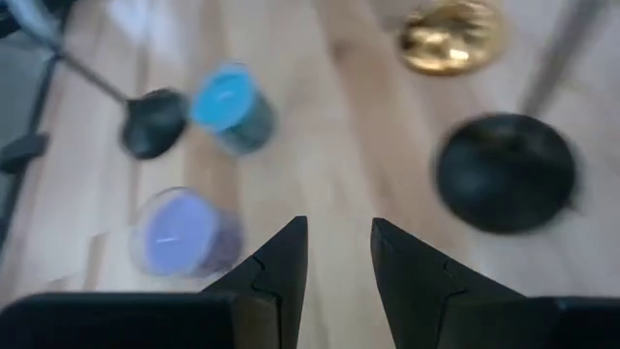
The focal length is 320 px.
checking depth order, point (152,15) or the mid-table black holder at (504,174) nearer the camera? the mid-table black holder at (504,174)
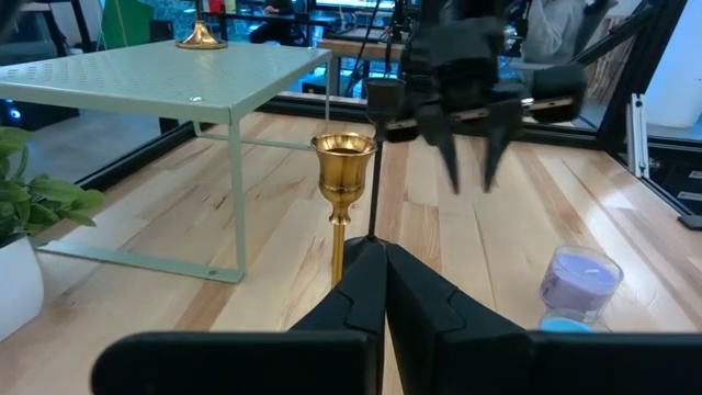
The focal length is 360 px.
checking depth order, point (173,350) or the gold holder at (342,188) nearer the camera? point (173,350)
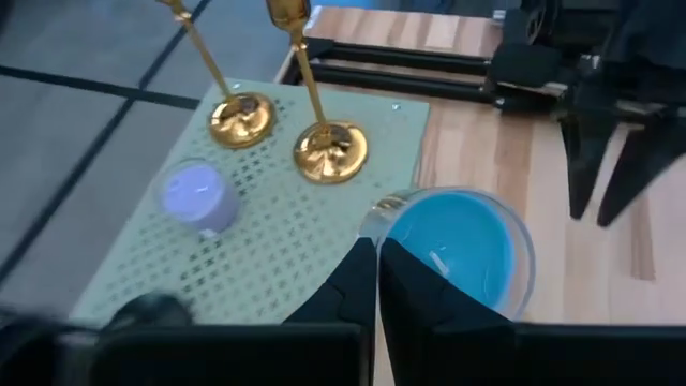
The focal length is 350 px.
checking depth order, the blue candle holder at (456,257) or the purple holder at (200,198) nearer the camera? the blue candle holder
